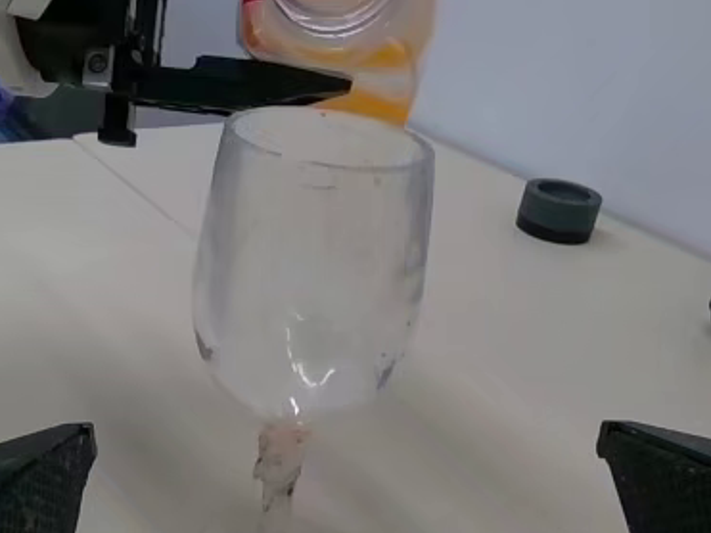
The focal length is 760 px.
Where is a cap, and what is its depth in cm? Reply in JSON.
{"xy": [560, 209], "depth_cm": 64.4}
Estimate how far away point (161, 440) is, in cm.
36.4
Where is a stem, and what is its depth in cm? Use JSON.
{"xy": [284, 441], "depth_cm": 26.7}
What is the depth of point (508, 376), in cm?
45.0
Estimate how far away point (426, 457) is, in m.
0.376
